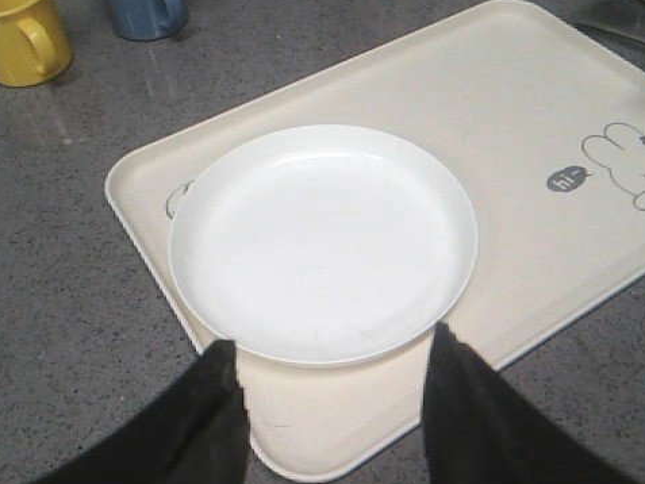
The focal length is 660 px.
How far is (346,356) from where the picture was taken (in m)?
0.353

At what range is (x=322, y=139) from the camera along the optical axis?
1.492ft

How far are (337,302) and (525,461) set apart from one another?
30.3 centimetres

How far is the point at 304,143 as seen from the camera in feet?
1.491

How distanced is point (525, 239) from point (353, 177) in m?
0.118

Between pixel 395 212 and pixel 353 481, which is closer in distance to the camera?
pixel 353 481

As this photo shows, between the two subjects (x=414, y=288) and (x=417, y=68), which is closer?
(x=414, y=288)

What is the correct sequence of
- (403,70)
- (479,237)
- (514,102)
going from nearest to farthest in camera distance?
(479,237), (514,102), (403,70)

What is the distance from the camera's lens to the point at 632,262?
0.388m

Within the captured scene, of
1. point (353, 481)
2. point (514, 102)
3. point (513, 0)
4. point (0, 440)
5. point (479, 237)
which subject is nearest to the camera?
point (353, 481)

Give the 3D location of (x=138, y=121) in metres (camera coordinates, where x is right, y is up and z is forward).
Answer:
(-0.138, 0.091, 0.503)

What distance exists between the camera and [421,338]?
366 mm

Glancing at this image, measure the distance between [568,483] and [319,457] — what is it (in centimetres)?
26.7

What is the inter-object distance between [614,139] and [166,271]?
31.3 cm

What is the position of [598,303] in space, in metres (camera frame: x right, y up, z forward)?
(0.156, -0.035, 0.373)

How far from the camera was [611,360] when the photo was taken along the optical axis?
13.86 inches

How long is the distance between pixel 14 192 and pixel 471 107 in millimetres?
328

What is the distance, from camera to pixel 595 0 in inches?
22.34

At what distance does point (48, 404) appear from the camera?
1.172 feet

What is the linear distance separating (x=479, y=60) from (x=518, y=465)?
1.594 feet

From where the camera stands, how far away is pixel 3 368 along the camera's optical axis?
0.373 metres

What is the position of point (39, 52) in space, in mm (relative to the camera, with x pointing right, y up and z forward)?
(-209, 141, 499)
